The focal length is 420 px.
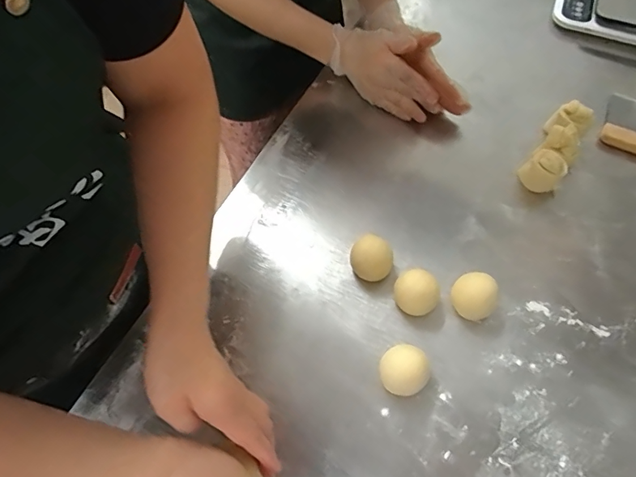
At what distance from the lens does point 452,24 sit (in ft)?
2.371

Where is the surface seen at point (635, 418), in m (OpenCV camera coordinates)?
(0.316, 0.179, 0.398)

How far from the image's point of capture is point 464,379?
0.429 metres

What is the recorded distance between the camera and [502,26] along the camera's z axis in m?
0.726

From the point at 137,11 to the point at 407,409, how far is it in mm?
407

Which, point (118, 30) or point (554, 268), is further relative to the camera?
point (554, 268)

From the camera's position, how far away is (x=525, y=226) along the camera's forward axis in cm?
50.7

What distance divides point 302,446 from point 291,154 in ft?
1.197

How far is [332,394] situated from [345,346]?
51mm

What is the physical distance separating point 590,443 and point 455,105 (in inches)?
16.98

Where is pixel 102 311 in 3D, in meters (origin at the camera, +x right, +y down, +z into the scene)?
(-0.218, 0.075, 0.447)

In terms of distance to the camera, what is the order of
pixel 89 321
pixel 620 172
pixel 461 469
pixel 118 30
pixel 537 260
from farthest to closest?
1. pixel 620 172
2. pixel 537 260
3. pixel 89 321
4. pixel 461 469
5. pixel 118 30

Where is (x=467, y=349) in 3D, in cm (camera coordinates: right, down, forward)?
(16.2, 12.0, 44.6)

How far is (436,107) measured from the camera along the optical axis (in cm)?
58.0

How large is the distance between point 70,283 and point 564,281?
530mm

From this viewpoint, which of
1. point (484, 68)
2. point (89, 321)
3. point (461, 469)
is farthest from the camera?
point (484, 68)

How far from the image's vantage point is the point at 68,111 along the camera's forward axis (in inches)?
10.25

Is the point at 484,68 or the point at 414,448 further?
the point at 484,68

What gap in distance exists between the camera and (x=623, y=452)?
38.5 centimetres

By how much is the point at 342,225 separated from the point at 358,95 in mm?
234

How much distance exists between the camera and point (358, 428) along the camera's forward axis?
41.4cm

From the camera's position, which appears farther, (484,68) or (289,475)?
(484,68)

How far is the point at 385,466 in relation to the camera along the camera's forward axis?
1.302ft
